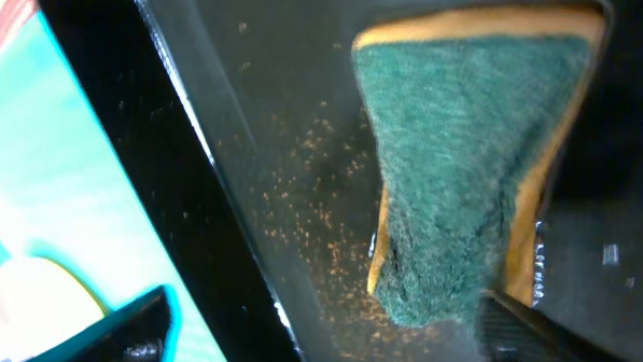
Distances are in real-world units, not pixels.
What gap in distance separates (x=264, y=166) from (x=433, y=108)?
0.090 m

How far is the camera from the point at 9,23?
214 mm

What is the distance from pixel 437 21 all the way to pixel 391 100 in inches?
0.88

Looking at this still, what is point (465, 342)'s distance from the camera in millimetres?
144

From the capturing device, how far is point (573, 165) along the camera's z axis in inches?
3.83

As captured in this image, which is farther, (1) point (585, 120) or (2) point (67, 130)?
(2) point (67, 130)

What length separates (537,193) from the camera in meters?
0.090

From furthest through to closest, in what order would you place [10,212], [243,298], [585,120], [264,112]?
1. [10,212]
2. [243,298]
3. [264,112]
4. [585,120]

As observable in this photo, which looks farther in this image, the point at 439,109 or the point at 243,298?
the point at 243,298

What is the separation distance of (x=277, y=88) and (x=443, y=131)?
0.240 feet

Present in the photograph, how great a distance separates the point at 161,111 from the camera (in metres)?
0.152

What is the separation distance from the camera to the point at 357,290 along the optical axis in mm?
161

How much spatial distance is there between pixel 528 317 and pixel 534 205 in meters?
0.031

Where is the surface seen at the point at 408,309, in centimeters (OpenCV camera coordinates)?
(2.8, 4.0, 11.0)

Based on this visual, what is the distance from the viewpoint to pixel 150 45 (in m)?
0.150

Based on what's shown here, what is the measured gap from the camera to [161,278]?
252mm

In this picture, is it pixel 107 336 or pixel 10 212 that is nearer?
pixel 107 336

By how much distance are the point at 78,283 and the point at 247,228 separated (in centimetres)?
26.0

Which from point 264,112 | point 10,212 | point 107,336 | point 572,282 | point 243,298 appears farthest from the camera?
point 10,212

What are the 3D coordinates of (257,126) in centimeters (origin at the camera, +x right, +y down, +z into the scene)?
(-2.7, -2.3, 14.7)

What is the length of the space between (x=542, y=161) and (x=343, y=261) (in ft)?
0.314

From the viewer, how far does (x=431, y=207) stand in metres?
0.092

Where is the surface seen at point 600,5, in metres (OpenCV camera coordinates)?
(0.066, -0.041, 0.080)
